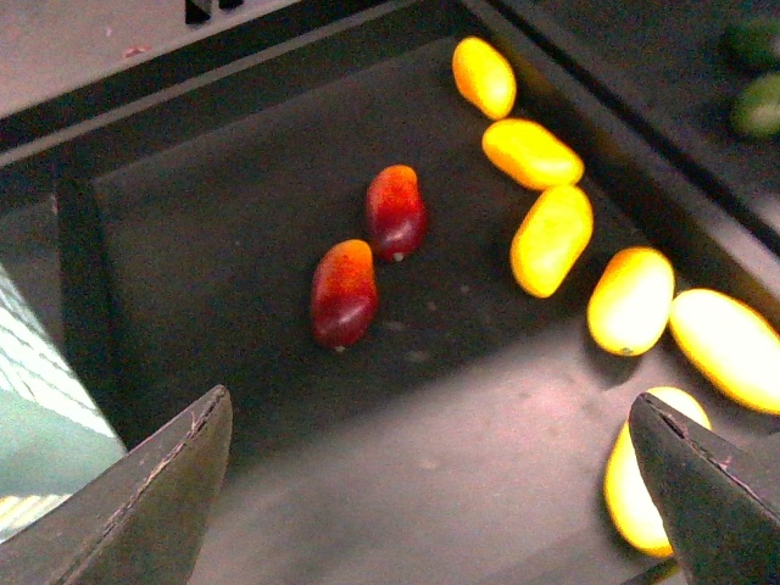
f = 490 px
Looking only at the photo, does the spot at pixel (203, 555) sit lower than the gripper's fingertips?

Yes.

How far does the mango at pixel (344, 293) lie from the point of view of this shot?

46.7 centimetres.

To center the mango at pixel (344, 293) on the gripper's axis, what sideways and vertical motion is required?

Left: 5.3 centimetres, down: 16.0 centimetres.

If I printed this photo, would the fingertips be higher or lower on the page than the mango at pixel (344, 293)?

Lower.

